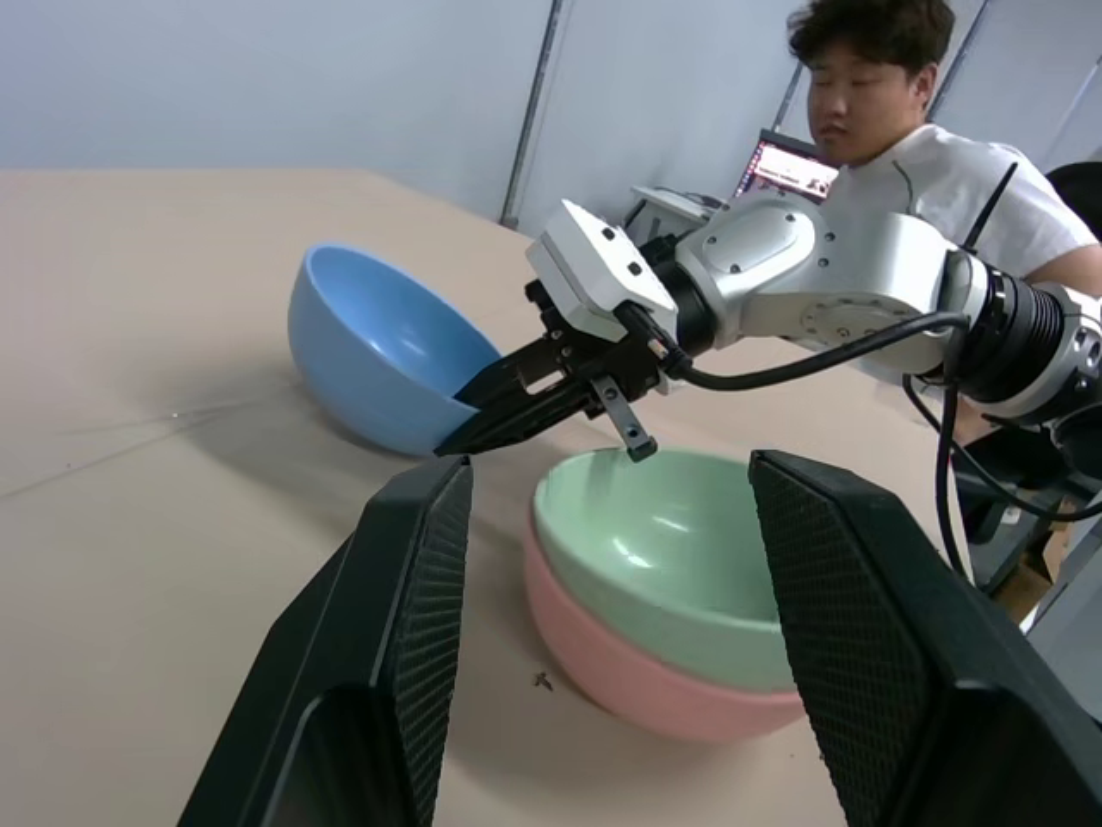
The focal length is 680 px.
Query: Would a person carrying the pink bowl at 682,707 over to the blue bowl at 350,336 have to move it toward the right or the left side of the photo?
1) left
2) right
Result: 1
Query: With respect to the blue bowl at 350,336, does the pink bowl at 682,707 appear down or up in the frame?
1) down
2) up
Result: 1
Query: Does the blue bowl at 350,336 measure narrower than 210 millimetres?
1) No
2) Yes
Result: 2
